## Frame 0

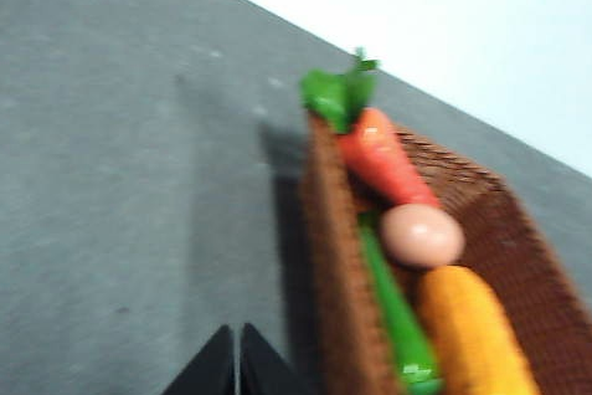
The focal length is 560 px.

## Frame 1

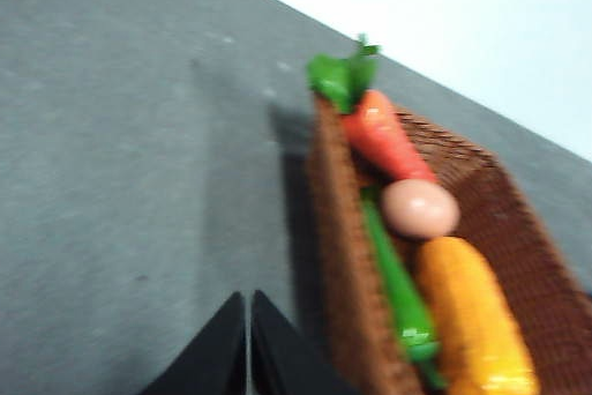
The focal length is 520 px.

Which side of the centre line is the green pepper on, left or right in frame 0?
right

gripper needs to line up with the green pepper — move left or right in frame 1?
right

